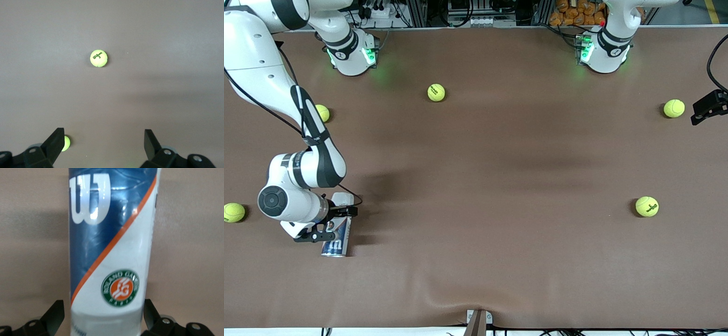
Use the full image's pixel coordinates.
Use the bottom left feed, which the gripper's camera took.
<question>to point at the tennis can at 112,255 how must the gripper move in left right and up down</question>
<answer>0.4 in to the right and 2.6 in up to line up with the tennis can at 112,255.</answer>
